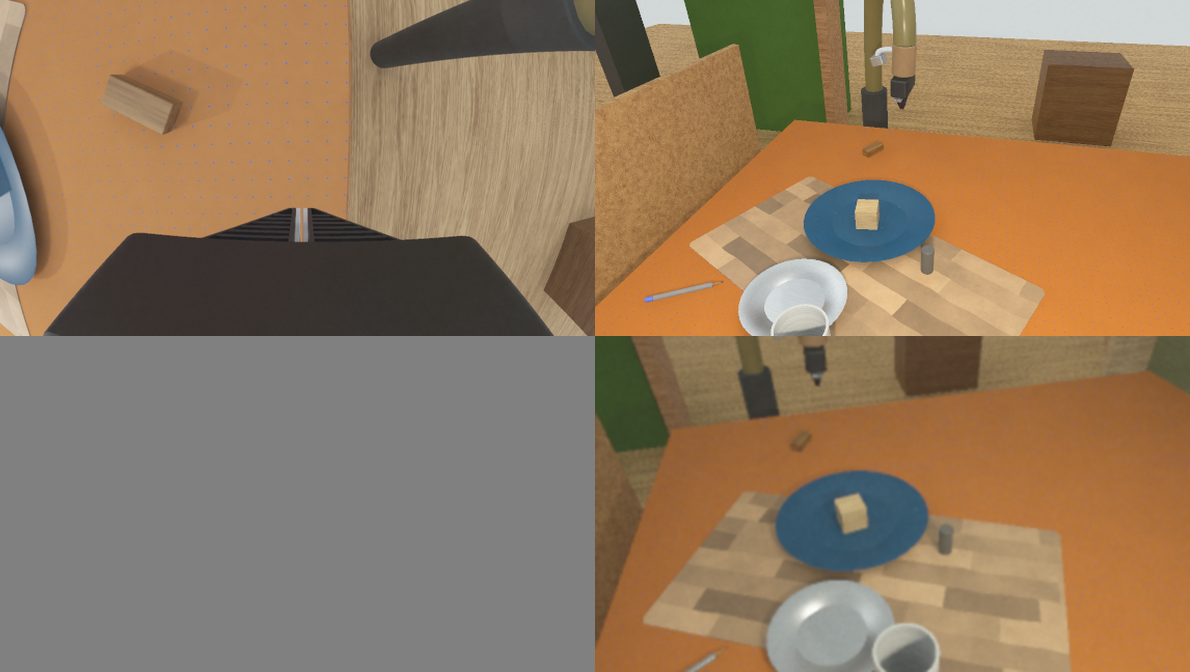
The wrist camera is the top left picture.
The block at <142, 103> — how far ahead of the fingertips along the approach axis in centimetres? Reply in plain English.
Measured along the approach axis, the fingertips are short of the block at <142, 103> by 6 cm.

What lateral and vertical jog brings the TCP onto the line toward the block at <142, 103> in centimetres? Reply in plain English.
The lateral and vertical move bringing the gripper in line with the block at <142, 103> is 11 cm left and 5 cm up.

